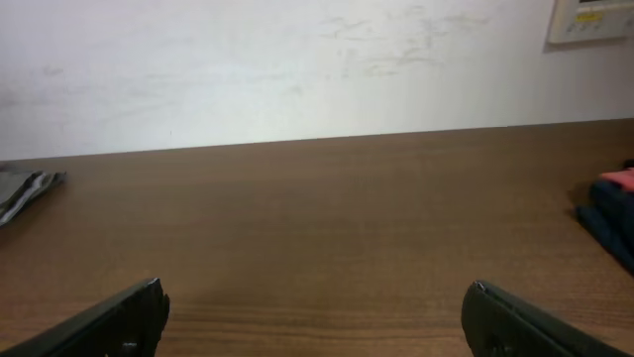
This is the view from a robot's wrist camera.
What's the range from the camera to point x=59, y=110?
640 millimetres
Point x=348, y=252 is how far from the camera?
353 millimetres
does point x=108, y=243 sit closer to the lens than point x=36, y=194 does
Answer yes or no.
Yes
Which is the more distant of point x=329, y=184 and point x=68, y=63?
Point x=68, y=63
What distance separates point x=308, y=161 from the camera?
553 millimetres
